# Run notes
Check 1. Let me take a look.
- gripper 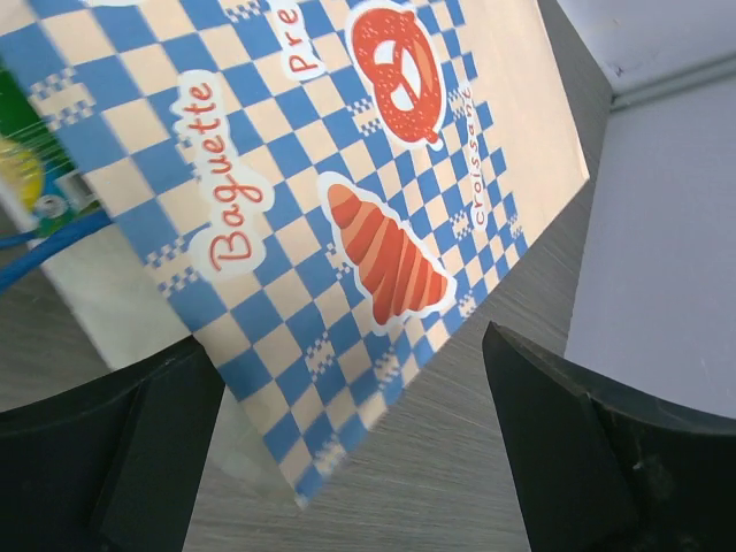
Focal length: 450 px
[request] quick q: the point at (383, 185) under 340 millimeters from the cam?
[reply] Yes
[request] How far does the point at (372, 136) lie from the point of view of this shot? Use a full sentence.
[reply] The point at (372, 136) sits 160 millimeters from the camera.
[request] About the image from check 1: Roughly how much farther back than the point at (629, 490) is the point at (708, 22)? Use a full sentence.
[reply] Measured from the camera, the point at (708, 22) sits behind the point at (629, 490) by 517 millimeters.
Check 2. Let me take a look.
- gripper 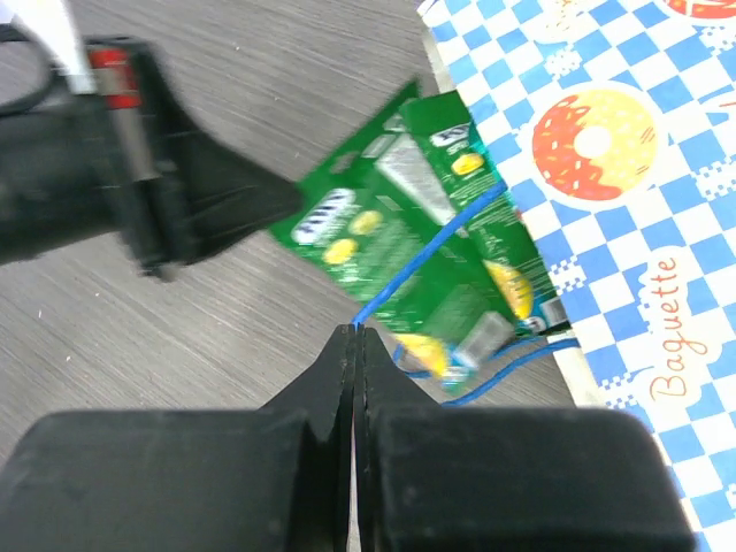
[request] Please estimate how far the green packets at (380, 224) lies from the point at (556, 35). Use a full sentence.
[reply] A string stretched from the green packets at (380, 224) to the point at (556, 35) would measure 133 millimeters.
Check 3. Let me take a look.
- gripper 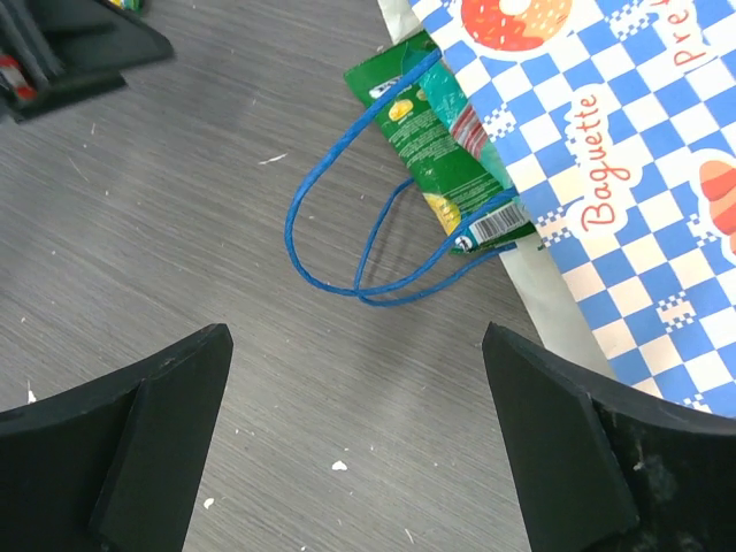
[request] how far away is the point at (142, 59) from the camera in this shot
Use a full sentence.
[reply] The distance from the camera to the point at (142, 59) is 266 millimeters.
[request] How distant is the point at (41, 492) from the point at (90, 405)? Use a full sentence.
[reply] In the real scene, the point at (90, 405) and the point at (41, 492) are separated by 19 millimeters, point to point.
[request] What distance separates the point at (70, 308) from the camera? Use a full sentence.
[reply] The camera is separated from the point at (70, 308) by 391 millimeters.
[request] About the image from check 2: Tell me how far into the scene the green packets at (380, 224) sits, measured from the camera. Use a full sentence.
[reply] The green packets at (380, 224) sits 278 millimeters from the camera.
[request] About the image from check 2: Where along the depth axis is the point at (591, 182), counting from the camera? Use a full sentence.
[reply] The camera is separated from the point at (591, 182) by 172 millimeters.
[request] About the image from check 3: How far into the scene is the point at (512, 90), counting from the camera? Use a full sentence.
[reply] From where the picture was taken, the point at (512, 90) is about 182 millimeters away.
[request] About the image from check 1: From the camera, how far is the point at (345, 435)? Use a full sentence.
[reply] Relative to the camera, the point at (345, 435) sits at a depth of 149 millimeters.
